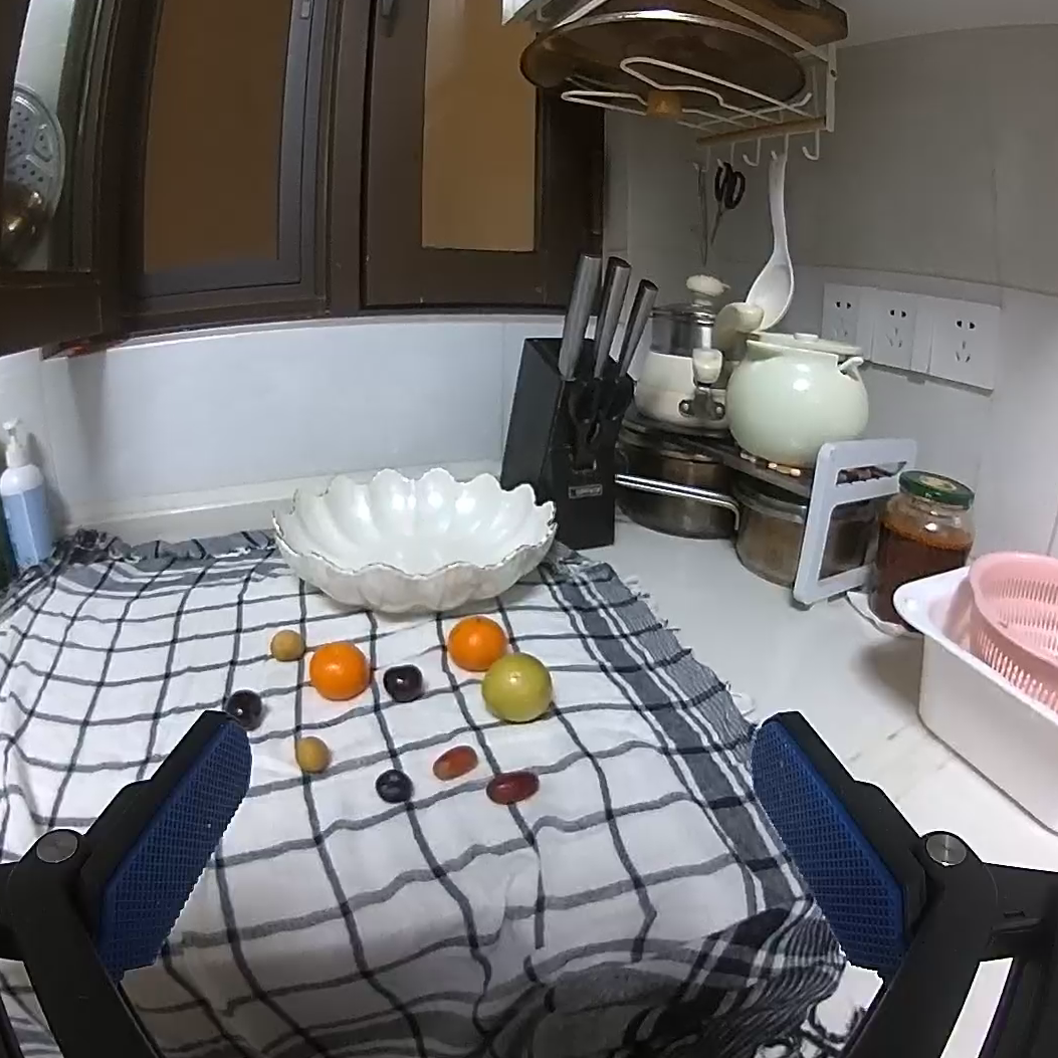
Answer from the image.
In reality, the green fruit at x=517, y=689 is 48 mm wide.
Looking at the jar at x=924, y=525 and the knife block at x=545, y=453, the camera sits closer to the jar.
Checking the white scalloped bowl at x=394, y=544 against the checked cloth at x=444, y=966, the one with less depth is the checked cloth.
